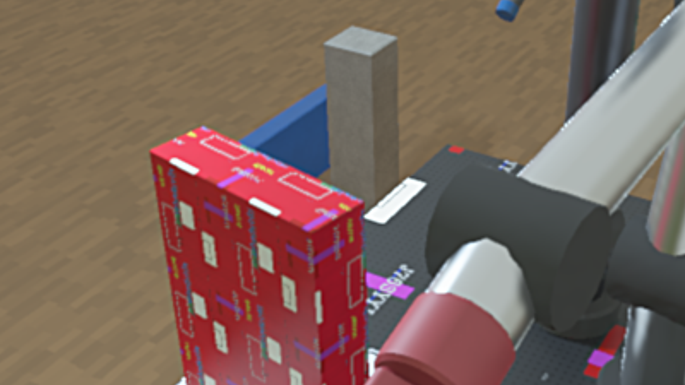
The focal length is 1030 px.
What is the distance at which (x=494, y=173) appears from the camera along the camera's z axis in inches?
25.33

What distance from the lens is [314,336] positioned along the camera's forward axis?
2.690 ft

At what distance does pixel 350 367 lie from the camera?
865 millimetres

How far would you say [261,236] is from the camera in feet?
2.671

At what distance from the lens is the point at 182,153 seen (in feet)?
2.861

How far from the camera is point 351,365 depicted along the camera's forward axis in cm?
86.6

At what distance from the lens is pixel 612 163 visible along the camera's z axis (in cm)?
66.1

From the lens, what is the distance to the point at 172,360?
8.194 feet

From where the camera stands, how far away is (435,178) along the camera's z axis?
55.35 inches
